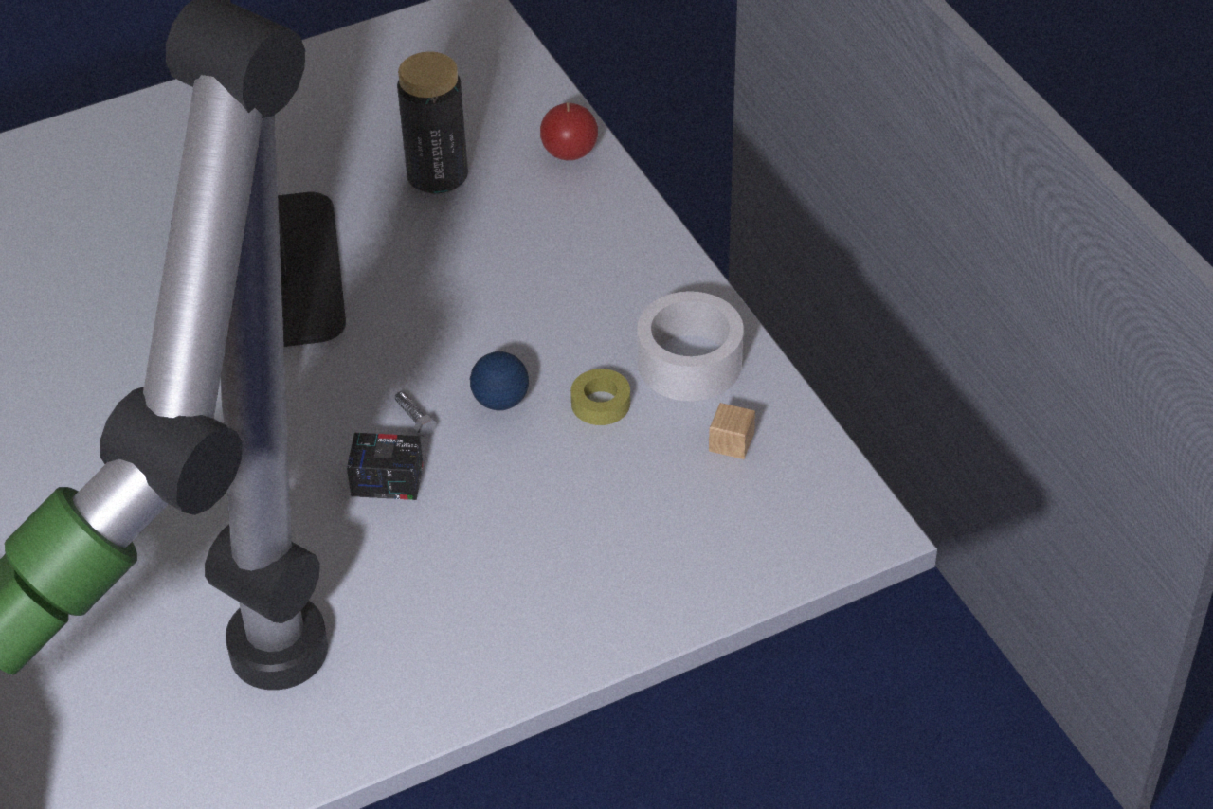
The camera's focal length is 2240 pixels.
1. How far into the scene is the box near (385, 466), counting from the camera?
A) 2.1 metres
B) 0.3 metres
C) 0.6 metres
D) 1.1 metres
A
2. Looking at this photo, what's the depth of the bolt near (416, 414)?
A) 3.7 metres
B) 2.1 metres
B
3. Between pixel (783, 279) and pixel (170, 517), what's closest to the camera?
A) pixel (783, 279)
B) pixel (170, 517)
B
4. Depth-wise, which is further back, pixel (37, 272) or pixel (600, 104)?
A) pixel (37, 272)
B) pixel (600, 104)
B
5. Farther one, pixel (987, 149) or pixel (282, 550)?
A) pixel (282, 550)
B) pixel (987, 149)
B
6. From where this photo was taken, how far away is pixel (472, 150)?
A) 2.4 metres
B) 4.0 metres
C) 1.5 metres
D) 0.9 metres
A
